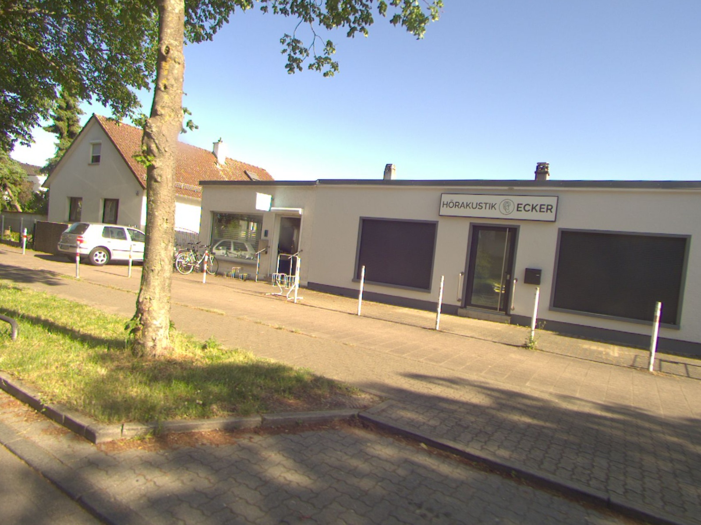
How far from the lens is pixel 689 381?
6.49 m

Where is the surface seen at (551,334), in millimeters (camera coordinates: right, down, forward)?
(4745, 1619, 9934)

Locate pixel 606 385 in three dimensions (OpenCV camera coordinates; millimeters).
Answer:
(3569, 1650, 5830)

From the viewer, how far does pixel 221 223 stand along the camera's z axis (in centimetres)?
1770

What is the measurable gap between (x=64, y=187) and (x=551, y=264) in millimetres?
24124

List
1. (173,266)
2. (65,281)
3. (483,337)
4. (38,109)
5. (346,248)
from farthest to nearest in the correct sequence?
(38,109)
(346,248)
(65,281)
(483,337)
(173,266)

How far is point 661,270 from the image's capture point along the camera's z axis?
915 centimetres

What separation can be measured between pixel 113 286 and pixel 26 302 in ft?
10.7

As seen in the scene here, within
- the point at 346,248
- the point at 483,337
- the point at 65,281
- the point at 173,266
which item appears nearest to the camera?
the point at 173,266

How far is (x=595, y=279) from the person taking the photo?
9.82 m

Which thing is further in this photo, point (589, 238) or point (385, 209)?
point (385, 209)

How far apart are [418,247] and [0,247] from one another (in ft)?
61.1

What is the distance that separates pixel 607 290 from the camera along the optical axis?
967 cm

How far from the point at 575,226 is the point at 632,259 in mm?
1407

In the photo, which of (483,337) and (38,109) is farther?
(38,109)

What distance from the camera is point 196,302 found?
9.65 m

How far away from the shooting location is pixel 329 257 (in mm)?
13984

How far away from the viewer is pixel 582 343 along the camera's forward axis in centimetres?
909

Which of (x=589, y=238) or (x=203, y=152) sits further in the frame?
(x=203, y=152)

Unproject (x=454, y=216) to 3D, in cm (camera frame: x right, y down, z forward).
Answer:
(283, -119, 1157)

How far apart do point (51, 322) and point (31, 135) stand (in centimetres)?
1424

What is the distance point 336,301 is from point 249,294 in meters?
2.41

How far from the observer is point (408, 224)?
494 inches
